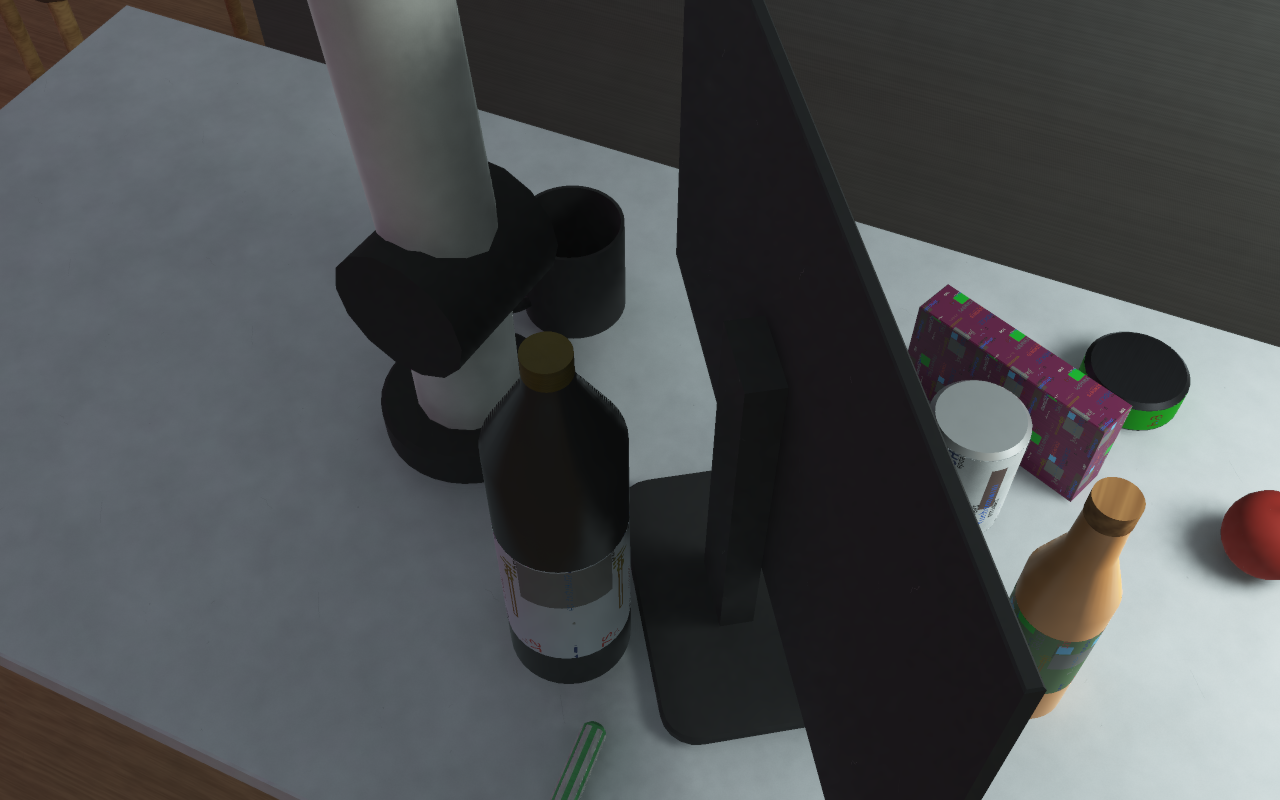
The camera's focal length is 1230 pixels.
[INFO] the spot at (340, 147) distance from viewpoint: 49 inches
[INFO] the bottle near (1076, 586) distance from the box near (1029, 372): 9 inches
[INFO] distance camera to the monitor near (813, 474): 26 inches
[INFO] depth at the bottle near (1076, 586): 29 inches
[INFO] the monitor near (813, 474) / the spot at (302, 141) distance: 31 inches
